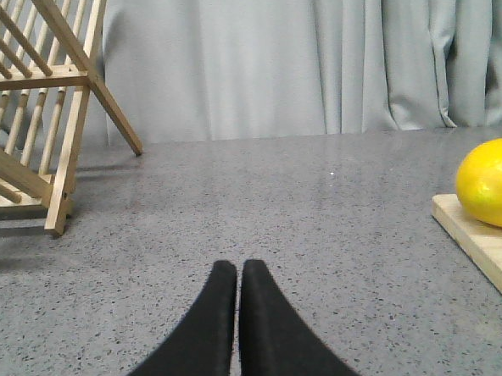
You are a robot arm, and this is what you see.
Q1. The wooden drying rack at (37, 85): nearer than 1000 mm to the end effector's fingertips? (Y/N)
A1. Y

Q2. For this image, determine the depth of the lemon at (487, 182). Measure in millimetres.
A2. 294

Q3. From the wrist camera, does the lemon at (487, 182) show up left or right of the gripper?
A3. right

